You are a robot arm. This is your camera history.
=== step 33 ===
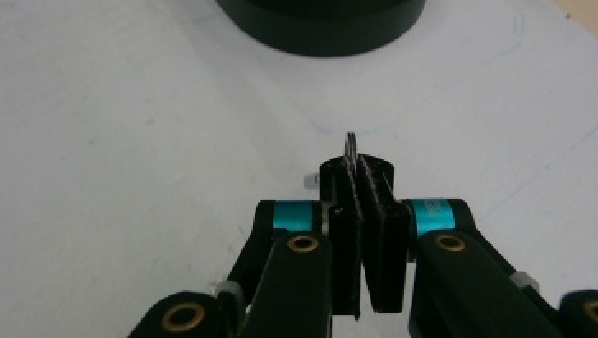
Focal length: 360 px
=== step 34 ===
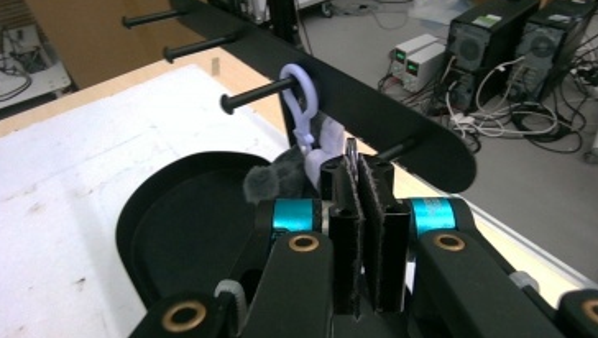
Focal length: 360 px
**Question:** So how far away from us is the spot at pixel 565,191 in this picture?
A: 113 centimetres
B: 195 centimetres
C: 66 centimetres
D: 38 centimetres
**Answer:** A

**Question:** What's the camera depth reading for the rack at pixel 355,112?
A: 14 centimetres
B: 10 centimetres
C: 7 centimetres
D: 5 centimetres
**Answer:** A

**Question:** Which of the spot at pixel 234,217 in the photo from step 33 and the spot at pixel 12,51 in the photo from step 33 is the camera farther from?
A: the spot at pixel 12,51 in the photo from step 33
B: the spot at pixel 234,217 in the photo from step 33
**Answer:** A

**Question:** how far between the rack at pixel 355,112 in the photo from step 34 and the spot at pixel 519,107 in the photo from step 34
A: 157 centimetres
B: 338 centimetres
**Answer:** A

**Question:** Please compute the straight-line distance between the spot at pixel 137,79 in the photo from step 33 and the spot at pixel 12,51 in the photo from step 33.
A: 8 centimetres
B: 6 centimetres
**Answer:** A

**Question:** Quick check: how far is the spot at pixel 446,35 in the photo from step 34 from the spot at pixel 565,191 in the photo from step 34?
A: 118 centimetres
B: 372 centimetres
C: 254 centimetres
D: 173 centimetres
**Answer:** A

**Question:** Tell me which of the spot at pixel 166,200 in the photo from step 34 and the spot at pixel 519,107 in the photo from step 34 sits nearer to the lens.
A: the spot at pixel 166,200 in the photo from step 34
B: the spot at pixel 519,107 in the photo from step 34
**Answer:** A

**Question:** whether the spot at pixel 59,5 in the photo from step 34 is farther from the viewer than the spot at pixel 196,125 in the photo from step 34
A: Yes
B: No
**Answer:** A

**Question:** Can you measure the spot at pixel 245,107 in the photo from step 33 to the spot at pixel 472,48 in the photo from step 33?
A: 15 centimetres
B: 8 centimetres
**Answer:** A

